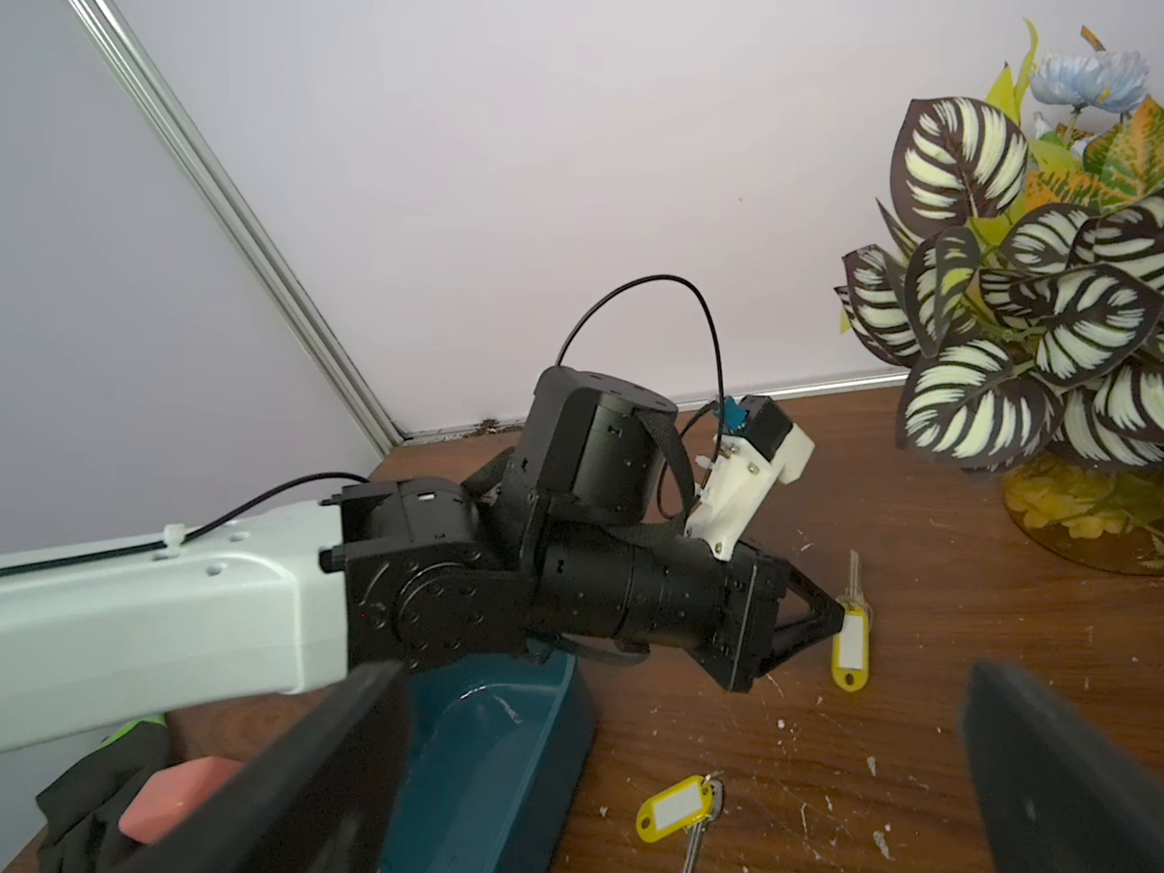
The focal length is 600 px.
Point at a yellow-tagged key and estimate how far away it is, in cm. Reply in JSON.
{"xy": [859, 621], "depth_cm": 41.0}
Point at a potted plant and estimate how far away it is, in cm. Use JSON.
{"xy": [1116, 298], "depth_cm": 21.4}
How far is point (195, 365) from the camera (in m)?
0.734
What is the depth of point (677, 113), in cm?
57.5
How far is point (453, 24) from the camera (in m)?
0.597
